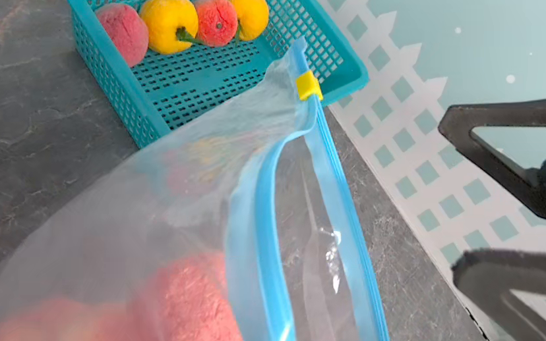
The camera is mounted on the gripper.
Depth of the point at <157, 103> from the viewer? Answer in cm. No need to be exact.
54 centimeters

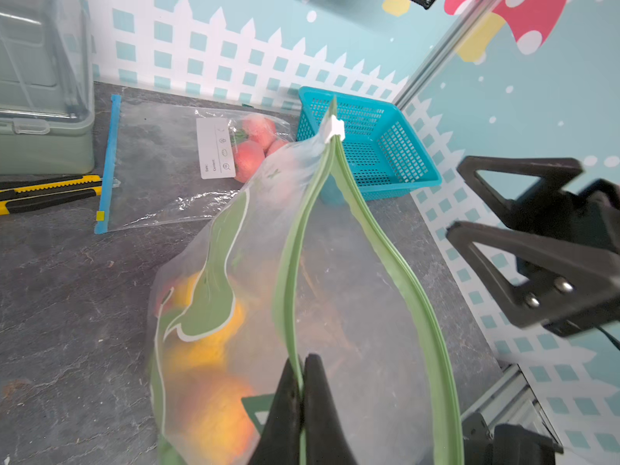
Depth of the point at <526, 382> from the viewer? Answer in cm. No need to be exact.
64 centimeters

